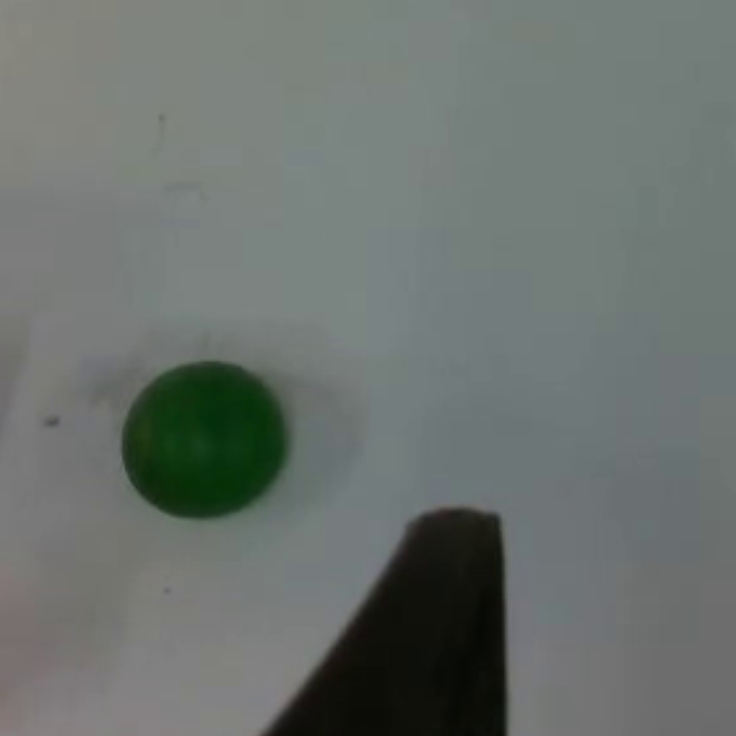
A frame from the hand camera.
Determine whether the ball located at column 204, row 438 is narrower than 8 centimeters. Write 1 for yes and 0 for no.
1
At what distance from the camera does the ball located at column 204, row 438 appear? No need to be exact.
That's 43 centimeters.
